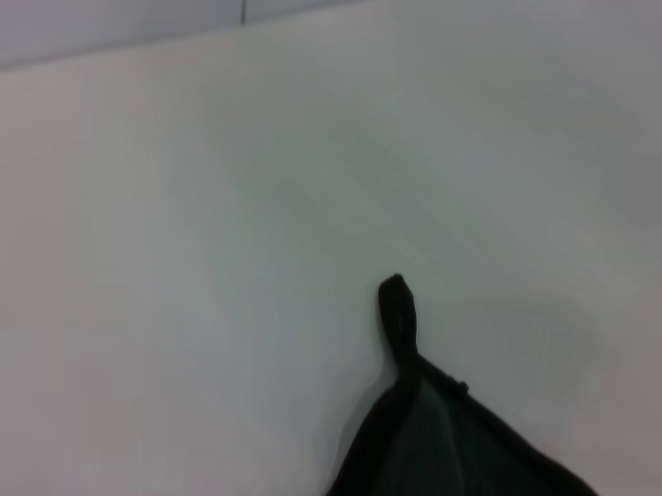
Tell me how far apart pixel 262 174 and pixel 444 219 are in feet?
0.334

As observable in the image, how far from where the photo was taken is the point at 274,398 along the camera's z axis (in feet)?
0.852

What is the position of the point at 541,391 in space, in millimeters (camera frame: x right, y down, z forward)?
(98, 64, 287)

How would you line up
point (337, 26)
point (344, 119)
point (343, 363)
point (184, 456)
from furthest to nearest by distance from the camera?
point (337, 26)
point (344, 119)
point (343, 363)
point (184, 456)

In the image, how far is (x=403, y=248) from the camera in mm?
324

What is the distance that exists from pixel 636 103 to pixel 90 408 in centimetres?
41.4

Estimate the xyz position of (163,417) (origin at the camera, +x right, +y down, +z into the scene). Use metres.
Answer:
(-0.062, 0.065, 0.246)

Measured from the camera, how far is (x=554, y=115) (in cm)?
42.7

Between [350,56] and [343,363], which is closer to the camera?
[343,363]

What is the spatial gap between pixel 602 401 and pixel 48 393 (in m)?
0.238

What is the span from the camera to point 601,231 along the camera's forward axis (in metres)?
0.363

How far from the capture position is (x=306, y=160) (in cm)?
35.0

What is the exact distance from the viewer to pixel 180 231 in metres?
0.302

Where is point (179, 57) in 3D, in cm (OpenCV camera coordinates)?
(-8.7, -11.7, 38.2)

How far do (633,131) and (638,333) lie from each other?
17.5 centimetres

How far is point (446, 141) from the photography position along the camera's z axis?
387 millimetres

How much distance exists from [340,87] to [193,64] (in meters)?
0.091

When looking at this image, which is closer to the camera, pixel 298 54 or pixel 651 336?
pixel 651 336

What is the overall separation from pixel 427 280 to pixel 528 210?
0.089 m

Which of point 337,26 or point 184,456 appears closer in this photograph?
point 184,456

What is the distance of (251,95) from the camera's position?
1.231ft

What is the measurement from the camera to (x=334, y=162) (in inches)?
13.96

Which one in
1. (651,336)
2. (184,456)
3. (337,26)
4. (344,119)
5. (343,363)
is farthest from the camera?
(337,26)
